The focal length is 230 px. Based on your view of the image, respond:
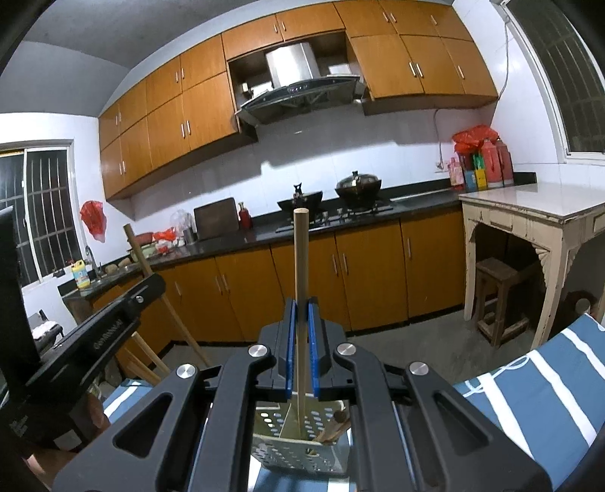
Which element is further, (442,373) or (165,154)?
(165,154)

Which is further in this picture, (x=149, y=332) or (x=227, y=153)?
(x=227, y=153)

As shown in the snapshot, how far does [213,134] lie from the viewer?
143.9cm

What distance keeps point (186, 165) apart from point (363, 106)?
157.6 centimetres

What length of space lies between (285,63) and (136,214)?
2164 mm

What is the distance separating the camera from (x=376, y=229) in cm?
126.1

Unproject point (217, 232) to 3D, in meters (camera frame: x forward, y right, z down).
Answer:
(1.937, -0.739, -0.118)

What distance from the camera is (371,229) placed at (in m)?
1.266

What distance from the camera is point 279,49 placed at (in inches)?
49.86

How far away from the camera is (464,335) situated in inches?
42.57

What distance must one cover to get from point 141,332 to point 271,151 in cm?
180.7

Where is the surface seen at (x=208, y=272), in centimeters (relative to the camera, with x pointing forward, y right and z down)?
(147.2, -63.4, 18.1)

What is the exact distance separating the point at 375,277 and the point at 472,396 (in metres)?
1.097

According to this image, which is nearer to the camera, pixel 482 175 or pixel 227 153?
pixel 482 175

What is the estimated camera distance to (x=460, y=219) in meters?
1.154

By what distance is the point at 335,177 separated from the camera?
1763 millimetres

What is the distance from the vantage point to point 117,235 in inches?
74.18

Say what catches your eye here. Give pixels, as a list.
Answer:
- blue-and-white striped cloth [529, 394]
- holder [298, 454]
